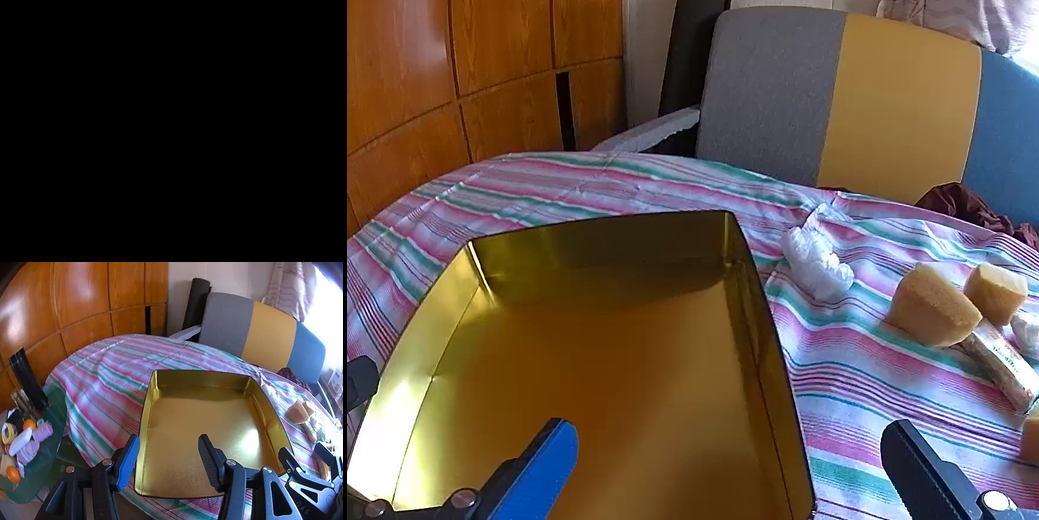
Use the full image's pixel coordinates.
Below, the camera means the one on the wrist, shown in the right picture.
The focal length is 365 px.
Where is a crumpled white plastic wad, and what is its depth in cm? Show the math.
Location: (817, 257)
Edges: (803, 224), (833, 304)
Size in the image = √((833 − 803)² + (304 − 224)²) = 85 px
True size ≈ 7.9 cm
Distance = focal length × true size ÷ size in the image = 365 × 7.9 ÷ 85 = 33.9 cm
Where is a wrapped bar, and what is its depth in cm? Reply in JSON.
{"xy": [1007, 364], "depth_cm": 24.5}
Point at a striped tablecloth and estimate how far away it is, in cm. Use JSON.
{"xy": [850, 408], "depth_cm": 23.0}
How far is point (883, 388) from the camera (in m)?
0.247
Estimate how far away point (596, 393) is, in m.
0.239
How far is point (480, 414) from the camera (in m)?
0.215
